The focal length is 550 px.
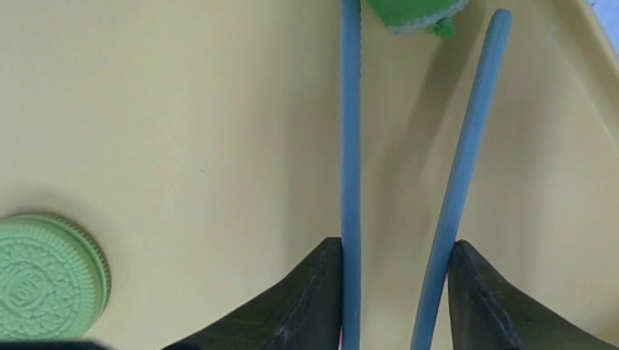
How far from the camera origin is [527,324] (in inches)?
3.17

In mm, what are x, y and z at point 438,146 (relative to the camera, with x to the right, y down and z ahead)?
(40, -9, 163)

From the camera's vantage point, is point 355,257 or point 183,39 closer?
point 355,257

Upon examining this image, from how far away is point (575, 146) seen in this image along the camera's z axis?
0.15m

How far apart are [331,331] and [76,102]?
0.11m

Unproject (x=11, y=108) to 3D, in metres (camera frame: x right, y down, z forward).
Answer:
(-0.090, -0.020, 0.185)

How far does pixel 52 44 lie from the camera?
0.586ft

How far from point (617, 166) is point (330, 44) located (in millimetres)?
95

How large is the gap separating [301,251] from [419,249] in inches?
1.49

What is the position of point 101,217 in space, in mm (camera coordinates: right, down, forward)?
(-65, 14, 187)

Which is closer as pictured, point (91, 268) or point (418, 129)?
point (418, 129)

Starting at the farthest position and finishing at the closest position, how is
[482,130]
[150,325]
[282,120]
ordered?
[150,325] → [282,120] → [482,130]

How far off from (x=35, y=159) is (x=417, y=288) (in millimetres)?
127

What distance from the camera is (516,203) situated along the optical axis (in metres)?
0.16

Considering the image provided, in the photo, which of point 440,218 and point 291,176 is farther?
point 291,176

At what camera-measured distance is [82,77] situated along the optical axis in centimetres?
17.9

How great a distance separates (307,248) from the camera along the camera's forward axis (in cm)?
17.7

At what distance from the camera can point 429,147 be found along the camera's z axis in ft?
0.54

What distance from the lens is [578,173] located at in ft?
0.51

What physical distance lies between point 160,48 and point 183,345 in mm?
115

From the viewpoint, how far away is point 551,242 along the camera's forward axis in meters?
0.16

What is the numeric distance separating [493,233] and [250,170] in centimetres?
7.9

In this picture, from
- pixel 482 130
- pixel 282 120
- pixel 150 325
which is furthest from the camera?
pixel 150 325
